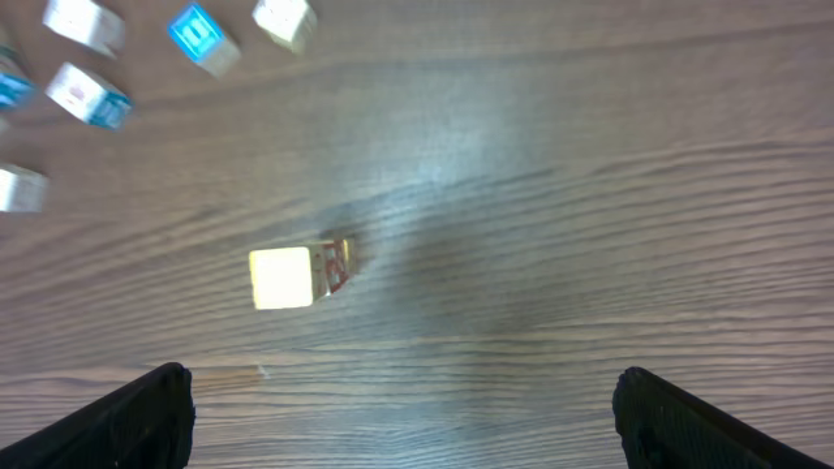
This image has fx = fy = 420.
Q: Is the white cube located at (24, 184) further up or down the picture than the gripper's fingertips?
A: up
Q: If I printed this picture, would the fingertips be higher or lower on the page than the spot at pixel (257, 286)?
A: lower
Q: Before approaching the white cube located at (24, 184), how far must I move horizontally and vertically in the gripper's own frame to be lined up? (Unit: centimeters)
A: left 30.3 and down 2.9
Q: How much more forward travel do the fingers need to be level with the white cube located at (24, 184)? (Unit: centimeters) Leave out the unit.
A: 23.6
